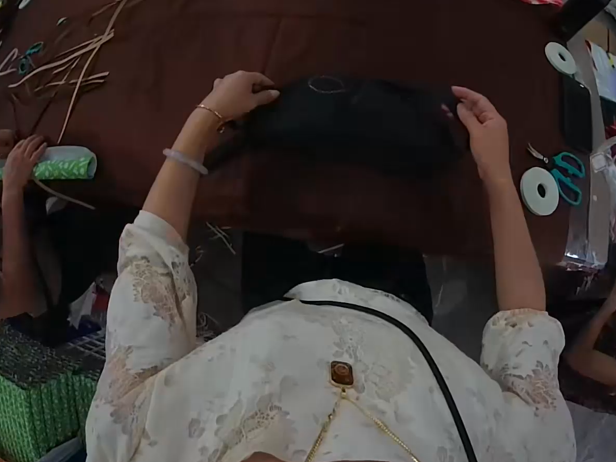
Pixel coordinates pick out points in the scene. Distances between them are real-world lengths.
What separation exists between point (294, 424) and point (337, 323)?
116 mm

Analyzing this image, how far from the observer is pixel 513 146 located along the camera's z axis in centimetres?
46.2

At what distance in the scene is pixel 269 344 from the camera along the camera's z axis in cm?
23.5

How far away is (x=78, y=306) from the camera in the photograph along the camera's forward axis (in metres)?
0.772

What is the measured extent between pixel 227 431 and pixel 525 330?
1.089ft

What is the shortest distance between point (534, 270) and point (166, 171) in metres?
0.486

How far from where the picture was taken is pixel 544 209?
437 mm

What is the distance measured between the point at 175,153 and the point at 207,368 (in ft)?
0.851

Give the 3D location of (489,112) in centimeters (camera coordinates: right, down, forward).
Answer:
(23.1, -16.0, 34.6)

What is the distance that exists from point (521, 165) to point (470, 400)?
429 millimetres

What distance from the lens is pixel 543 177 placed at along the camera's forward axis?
0.440m

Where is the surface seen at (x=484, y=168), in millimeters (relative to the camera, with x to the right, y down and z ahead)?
(225, -86, 360)

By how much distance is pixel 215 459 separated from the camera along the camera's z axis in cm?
14.7

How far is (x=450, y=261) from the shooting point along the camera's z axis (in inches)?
46.85

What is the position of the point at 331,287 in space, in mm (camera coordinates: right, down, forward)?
(29, 71, 399)

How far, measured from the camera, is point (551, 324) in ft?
0.998

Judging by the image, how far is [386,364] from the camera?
0.775 feet
